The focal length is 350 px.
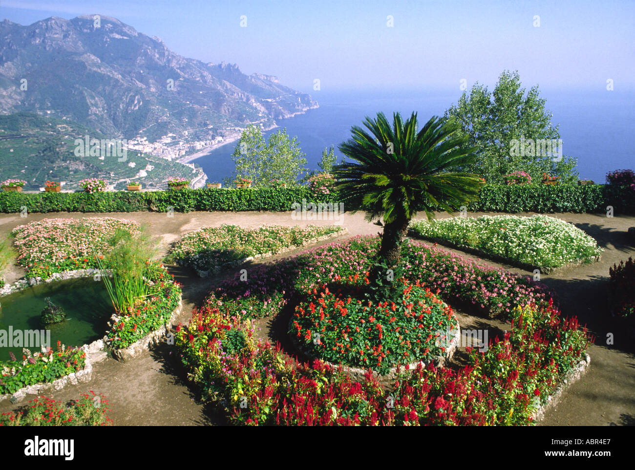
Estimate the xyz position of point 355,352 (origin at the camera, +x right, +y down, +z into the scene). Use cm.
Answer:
(81, 247, 739)

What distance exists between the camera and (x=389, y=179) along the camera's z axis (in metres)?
7.54

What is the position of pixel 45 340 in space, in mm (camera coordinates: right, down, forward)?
(-6928, 2683, 8930)

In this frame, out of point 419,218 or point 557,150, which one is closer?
point 419,218

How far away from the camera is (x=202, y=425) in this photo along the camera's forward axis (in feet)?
21.0

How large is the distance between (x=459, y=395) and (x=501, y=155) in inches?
1090

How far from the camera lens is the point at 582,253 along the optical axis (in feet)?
42.8

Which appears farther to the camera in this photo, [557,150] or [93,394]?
[557,150]

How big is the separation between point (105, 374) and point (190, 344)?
1.96 meters

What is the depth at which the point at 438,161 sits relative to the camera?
7.46 m

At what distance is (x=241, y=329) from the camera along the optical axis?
852 cm

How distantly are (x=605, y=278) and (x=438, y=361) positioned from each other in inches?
339

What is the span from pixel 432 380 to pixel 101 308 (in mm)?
9309

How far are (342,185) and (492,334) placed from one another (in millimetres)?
5550

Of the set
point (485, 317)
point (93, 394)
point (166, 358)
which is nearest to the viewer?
point (93, 394)

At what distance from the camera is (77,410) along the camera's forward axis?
20.6 feet

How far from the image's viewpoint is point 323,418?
5.66 meters

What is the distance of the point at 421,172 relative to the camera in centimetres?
764

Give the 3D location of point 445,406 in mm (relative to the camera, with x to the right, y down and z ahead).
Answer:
(2191, 2934, 5988)

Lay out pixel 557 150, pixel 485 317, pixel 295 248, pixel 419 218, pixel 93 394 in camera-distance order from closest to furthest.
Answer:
pixel 93 394 → pixel 485 317 → pixel 295 248 → pixel 419 218 → pixel 557 150

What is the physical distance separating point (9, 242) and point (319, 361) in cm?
1487

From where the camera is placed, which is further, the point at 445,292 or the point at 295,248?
the point at 295,248

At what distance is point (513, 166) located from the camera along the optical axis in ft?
91.6
